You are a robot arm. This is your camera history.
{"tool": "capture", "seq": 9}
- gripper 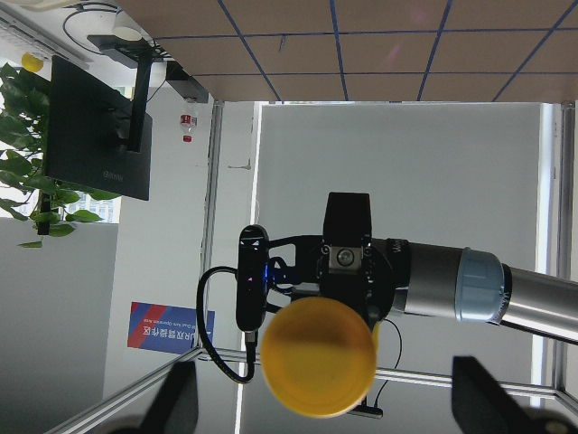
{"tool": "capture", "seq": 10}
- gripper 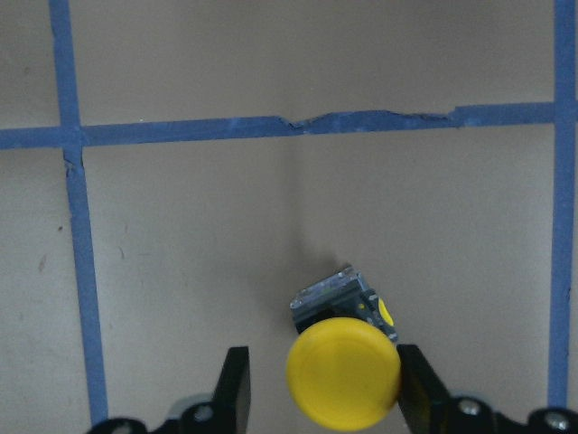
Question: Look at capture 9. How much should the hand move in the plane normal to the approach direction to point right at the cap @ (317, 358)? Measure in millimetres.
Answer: Left 2 mm, up 7 mm

